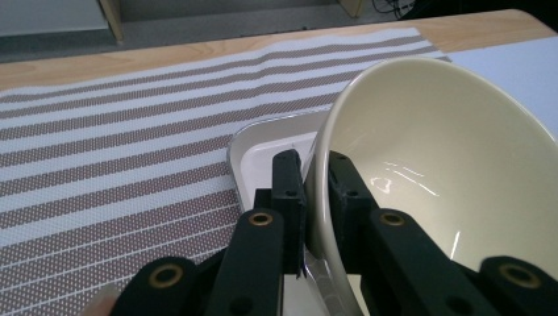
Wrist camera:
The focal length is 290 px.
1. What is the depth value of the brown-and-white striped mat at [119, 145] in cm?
20.6 cm from the camera.
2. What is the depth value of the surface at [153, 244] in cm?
17.1 cm from the camera.
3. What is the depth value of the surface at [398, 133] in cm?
16.3 cm from the camera.
